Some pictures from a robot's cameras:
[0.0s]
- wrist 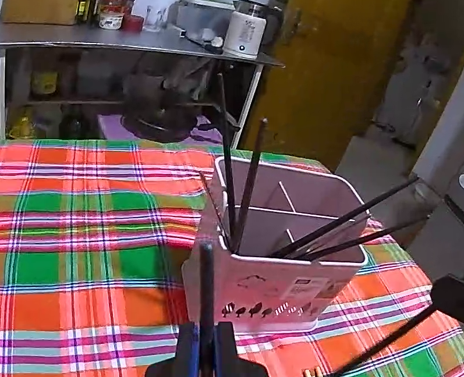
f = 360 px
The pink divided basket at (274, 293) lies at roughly 12.2 inches from the camera.
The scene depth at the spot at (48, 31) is 44.2 inches.
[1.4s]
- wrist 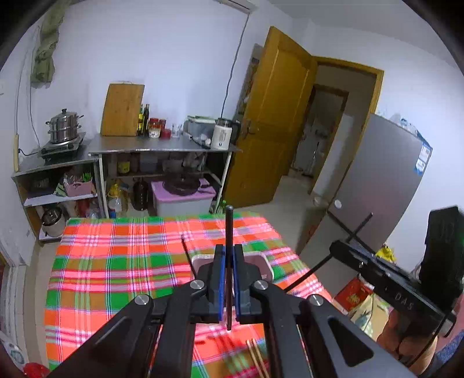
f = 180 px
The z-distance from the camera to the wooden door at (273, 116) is 61.3 inches.
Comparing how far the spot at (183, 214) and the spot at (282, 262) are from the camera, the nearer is the spot at (282, 262).
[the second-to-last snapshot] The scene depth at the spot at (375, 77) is 78.7 inches.
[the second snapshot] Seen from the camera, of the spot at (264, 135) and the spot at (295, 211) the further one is the spot at (295, 211).
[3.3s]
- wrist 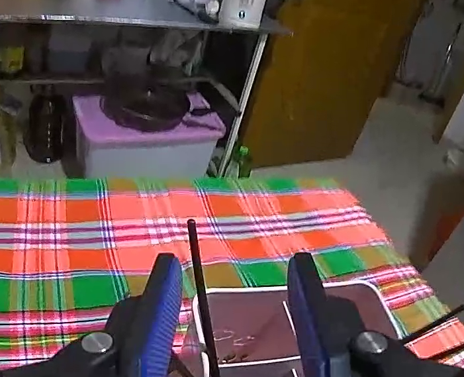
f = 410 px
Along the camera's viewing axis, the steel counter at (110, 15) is 42.0 inches out.
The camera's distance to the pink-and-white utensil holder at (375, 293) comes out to 11.8 inches.
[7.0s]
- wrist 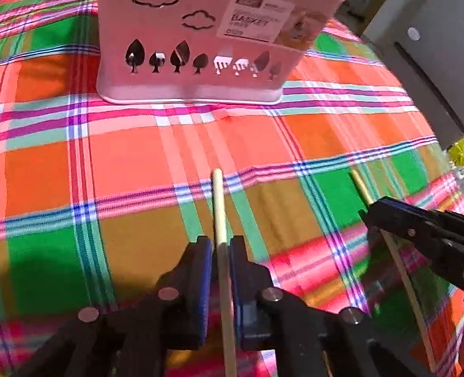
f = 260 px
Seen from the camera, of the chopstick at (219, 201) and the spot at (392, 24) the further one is the spot at (392, 24).
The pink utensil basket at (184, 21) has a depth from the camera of 4.6 inches.
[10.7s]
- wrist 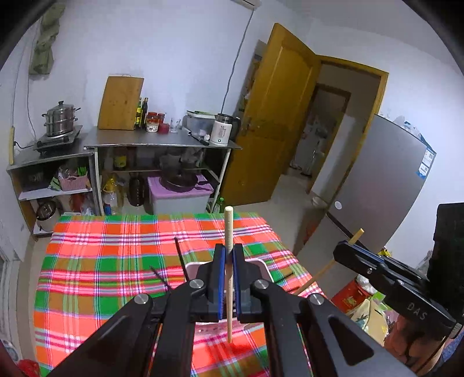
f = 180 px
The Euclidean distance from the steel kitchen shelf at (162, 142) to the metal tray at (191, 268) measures 41.1 inches.
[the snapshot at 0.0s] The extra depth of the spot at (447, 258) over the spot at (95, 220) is 28.2 inches.
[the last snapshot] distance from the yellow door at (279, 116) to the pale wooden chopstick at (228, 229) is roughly 69.9 inches
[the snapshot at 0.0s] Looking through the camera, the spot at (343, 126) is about 84.3 inches away.
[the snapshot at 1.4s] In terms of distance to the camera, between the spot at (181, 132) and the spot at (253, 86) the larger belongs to the spot at (181, 132).
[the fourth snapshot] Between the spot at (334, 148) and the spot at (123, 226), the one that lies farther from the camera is the spot at (334, 148).
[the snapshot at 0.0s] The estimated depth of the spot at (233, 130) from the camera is 64.6 inches.
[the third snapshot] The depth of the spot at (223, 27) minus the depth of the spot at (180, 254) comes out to 29.3 inches.
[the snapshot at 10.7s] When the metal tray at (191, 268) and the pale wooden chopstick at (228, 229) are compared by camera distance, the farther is the metal tray.
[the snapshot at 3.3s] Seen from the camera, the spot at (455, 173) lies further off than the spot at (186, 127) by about 43.4 inches.
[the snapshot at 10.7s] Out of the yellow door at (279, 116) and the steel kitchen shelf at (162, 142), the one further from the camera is the yellow door.
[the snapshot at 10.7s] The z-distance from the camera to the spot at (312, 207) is 102.8 inches.
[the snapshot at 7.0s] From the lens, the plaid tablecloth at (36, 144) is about 4.7 inches away.
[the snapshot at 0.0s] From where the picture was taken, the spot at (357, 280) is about 18.0 inches away.
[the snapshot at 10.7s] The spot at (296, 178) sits 137.8 inches from the camera.
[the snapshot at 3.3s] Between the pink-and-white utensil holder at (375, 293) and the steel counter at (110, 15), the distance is 42.1 inches.
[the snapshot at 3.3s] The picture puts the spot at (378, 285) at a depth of 19.2 inches.
